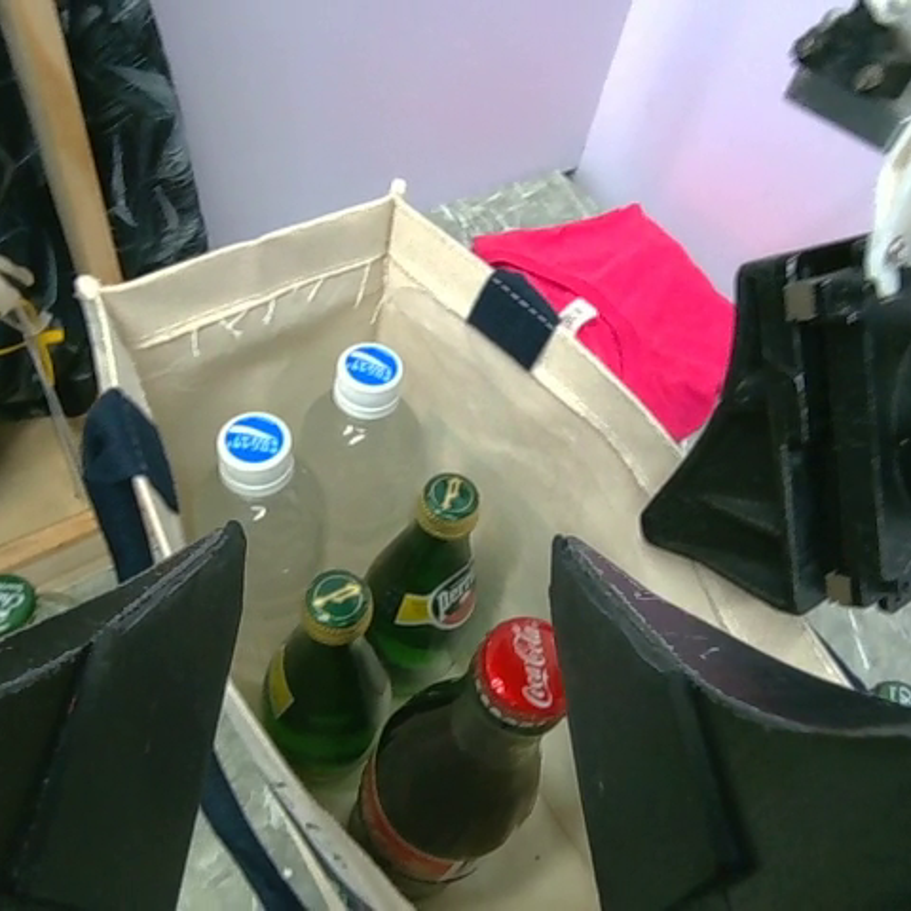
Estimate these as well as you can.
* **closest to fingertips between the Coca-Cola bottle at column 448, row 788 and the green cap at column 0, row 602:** the Coca-Cola bottle
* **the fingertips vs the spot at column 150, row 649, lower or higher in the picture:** higher
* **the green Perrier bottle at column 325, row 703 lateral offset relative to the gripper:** left by 4.1 cm
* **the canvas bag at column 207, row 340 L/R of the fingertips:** left
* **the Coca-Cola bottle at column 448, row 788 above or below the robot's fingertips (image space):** below
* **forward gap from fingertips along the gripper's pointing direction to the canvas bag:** 15.5 cm
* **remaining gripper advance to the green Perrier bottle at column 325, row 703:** 4.8 cm
